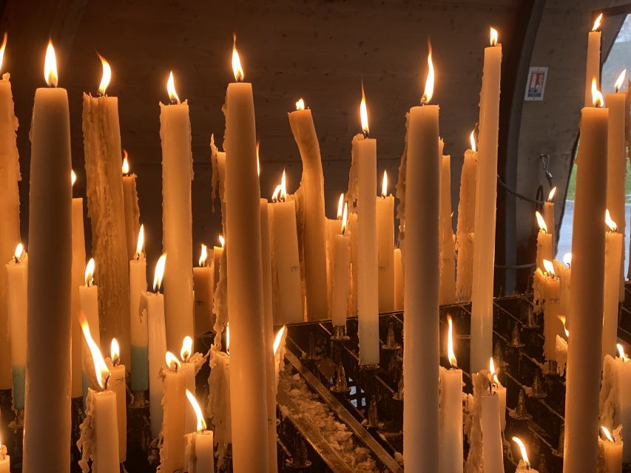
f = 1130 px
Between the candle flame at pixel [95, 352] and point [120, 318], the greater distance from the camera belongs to point [120, 318].
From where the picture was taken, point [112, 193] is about 114.9 cm away.
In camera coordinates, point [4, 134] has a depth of 110.0 cm.
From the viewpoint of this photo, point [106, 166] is 114.6 cm away.
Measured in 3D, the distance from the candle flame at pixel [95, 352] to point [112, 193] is 30.8 cm.
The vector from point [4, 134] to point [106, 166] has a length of 10.6 cm.
